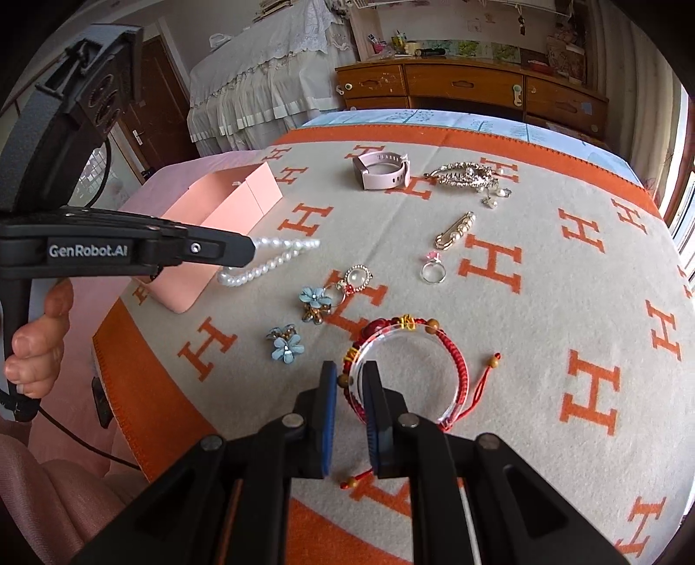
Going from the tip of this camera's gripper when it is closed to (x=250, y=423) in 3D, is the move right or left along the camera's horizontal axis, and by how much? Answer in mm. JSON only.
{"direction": "left", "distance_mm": 60}

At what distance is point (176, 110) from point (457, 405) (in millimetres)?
3633

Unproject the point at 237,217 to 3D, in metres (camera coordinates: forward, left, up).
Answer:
(0.240, 0.111, 0.082)

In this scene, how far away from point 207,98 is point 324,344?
2213 millimetres

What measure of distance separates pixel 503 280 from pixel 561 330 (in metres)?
0.054

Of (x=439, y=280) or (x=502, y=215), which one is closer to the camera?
(x=439, y=280)

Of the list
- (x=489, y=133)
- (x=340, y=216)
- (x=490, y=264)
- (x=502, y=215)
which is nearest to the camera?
(x=490, y=264)

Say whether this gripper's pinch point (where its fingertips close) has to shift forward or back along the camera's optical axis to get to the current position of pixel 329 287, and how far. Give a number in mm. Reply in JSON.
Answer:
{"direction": "forward", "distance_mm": 59}

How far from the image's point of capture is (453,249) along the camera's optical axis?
0.182 metres

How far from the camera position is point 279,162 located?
362mm

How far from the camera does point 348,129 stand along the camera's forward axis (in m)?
0.390

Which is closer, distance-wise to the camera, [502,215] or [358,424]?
[358,424]

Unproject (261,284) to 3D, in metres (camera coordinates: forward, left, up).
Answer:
(0.207, 0.070, 0.012)

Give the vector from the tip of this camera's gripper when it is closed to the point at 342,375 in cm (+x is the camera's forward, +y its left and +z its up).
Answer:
(-0.9, 0.4, 0.1)

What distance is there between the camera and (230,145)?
5.013 feet

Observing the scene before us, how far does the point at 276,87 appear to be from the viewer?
1.025m

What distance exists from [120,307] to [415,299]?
1.180ft

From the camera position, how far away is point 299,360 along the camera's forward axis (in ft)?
0.522

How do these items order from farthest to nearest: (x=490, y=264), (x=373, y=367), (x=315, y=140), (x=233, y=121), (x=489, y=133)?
(x=233, y=121) > (x=315, y=140) > (x=489, y=133) > (x=490, y=264) > (x=373, y=367)

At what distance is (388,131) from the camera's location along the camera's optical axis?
0.347 m

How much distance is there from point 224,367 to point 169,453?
0.270 feet

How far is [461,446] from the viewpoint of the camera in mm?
68

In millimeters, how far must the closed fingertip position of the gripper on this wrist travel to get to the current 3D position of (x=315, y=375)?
31

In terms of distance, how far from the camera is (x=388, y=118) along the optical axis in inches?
15.61

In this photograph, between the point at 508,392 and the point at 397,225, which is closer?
the point at 508,392

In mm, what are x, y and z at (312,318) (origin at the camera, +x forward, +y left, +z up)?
(175, 24, -12)

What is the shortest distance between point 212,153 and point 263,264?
2229 mm
